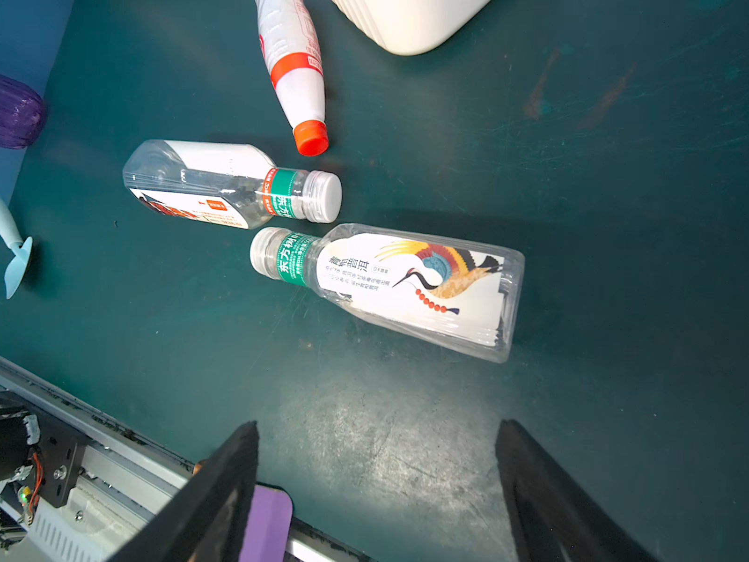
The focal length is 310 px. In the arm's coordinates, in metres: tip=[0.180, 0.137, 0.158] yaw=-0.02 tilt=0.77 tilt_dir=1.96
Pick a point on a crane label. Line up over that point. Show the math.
Crane label: at (405, 286)
Where the gripper would land: (442, 380)
Error right in the image ~ -0.009 m
Error up in the image ~ 0.057 m
Image right, in the arm's axes = (cos(yaw), sin(yaw)) = (cos(-0.02), sin(-0.02)) = (1.000, -0.020)
Image up, in the arm's axes = (-sin(yaw), cos(yaw)) = (0.020, 1.000)
Move = error right * image right + error up * image up = -0.009 * (1.000, -0.020) + 0.057 * (0.020, 1.000) = (-0.008, 0.057) m
Goal = tip + move = (0.180, 0.137) + (-0.008, 0.057) = (0.172, 0.194) m
Length of the move = sqrt((-0.008)**2 + 0.057**2) = 0.058 m
Lined up before the move (within 0.02 m)? 0.058 >= 0.02, so no
